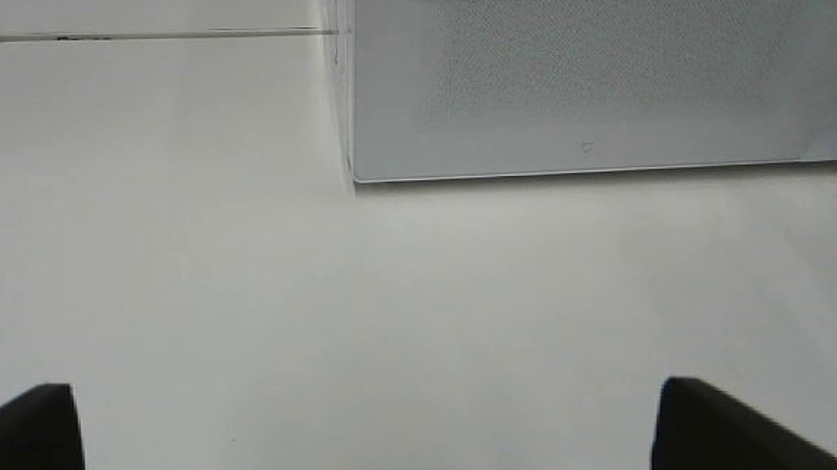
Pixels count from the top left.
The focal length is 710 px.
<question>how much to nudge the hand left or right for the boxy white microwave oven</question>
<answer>8.1 centimeters to the right.</answer>
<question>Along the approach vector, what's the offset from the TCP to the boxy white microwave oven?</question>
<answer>34.3 centimeters.</answer>
